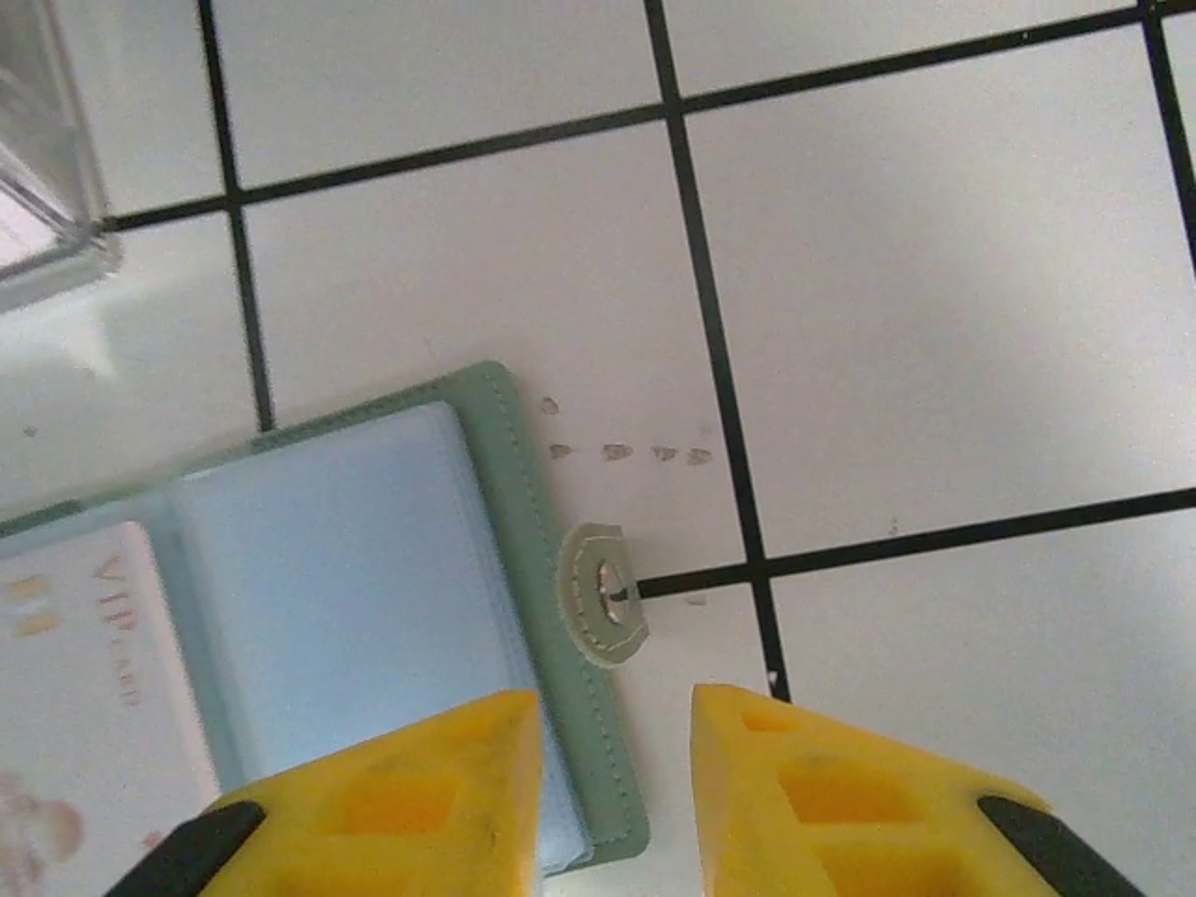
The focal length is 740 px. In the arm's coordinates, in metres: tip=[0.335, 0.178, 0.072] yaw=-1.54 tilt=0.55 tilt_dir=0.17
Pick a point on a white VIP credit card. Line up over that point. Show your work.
White VIP credit card: pixel (75, 673)
Where the gripper would land: (637, 645)
Error right in the image ≈ -0.116 m
Error up in the image ≈ -0.003 m
Image right, in the arm's axes = (cos(yaw), sin(yaw)) = (cos(-1.54), sin(-1.54)) = (0.031, -1.000)
Image up, in the arm's axes = (-sin(yaw), cos(yaw)) = (1.000, 0.031)
Move = error right × image right + error up × image up = -0.116 × (0.031, -1.000) + (-0.003) × (1.000, 0.031) = (-0.007, 0.116) m
Target = tip + move = (0.335, 0.178) + (-0.007, 0.116) = (0.328, 0.294) m
Length of the move = √((-0.007)² + 0.116²) = 0.116 m
Lined up before the move (within 0.02 m)? 0.116 ≥ 0.02, so no
